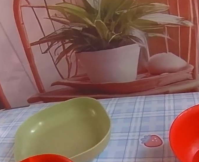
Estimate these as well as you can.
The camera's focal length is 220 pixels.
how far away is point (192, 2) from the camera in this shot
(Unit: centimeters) 39.8 cm
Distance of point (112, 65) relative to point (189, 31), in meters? 0.188 m
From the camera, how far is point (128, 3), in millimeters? 426 mm
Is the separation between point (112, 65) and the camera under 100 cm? Yes
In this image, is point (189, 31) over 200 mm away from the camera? Yes
